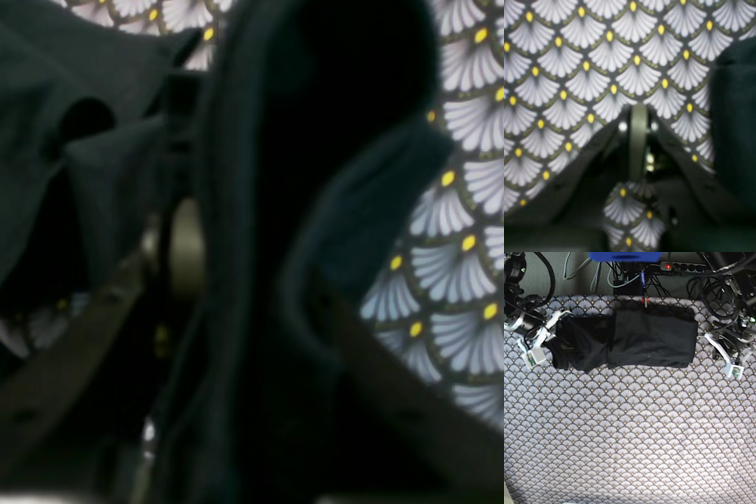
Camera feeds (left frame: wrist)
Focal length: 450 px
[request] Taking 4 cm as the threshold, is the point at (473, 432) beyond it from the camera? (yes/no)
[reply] Yes.
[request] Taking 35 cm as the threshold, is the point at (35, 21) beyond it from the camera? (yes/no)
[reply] No.
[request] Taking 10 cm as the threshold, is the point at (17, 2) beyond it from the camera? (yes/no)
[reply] Yes.
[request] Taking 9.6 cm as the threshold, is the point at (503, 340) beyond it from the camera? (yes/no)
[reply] Yes.
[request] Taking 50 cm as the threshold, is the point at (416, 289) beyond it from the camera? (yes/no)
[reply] No.
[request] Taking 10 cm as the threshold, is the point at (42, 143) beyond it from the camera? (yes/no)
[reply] Yes.
